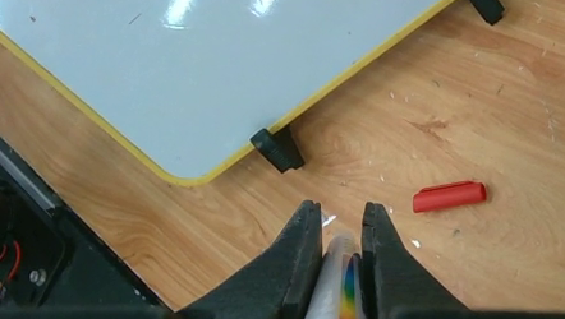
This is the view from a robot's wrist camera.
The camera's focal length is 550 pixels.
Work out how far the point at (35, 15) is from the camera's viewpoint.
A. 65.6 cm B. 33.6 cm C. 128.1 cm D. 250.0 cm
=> B
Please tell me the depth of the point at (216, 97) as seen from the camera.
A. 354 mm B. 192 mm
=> A
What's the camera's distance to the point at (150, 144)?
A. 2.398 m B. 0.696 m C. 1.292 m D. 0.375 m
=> D
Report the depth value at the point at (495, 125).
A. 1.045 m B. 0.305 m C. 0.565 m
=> B
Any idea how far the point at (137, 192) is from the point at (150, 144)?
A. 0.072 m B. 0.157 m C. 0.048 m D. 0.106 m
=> D
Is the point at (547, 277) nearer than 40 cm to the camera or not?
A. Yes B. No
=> A
